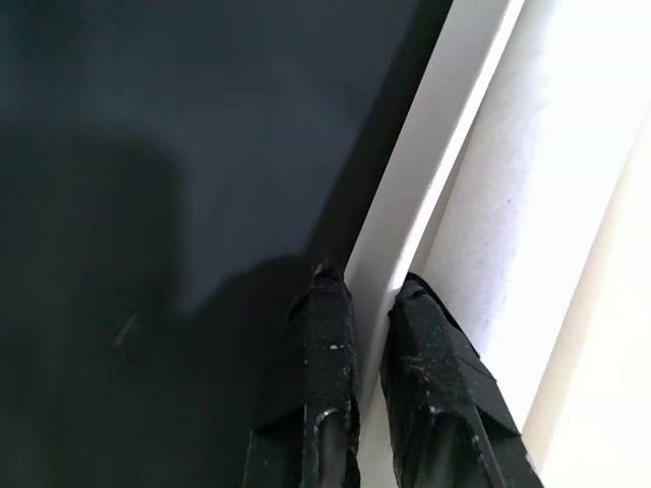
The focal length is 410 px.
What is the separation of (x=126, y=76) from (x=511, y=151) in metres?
0.099

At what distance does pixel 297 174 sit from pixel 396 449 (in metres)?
0.077

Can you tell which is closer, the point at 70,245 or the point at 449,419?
the point at 449,419

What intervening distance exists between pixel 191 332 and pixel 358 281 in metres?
0.050

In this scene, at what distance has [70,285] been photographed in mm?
103

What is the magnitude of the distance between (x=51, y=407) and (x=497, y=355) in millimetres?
110

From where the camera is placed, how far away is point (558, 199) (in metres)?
0.104

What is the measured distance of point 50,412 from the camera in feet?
0.333

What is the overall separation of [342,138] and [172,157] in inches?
1.90

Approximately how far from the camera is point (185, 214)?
0.111 meters

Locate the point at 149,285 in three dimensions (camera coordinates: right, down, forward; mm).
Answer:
(-46, 12, 109)

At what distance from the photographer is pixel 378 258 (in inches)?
3.39

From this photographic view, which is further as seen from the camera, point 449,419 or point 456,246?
point 456,246

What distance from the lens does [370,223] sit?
0.097 m

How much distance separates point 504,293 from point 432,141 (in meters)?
0.041

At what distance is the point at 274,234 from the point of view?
0.118m

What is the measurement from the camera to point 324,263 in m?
0.092

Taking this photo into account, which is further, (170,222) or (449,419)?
(170,222)

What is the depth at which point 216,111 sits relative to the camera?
0.113 metres

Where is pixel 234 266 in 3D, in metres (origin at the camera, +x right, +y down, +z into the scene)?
(-0.025, 0.008, 0.115)

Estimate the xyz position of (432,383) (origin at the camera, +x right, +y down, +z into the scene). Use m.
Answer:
(0.017, 0.022, 0.063)
